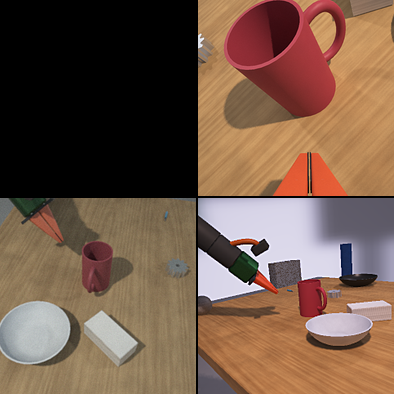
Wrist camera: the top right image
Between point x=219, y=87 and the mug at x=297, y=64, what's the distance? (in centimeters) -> 18.7 cm
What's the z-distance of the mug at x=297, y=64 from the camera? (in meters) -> 0.150 m
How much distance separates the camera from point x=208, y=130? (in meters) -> 0.274 m
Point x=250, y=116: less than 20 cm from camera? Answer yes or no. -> no
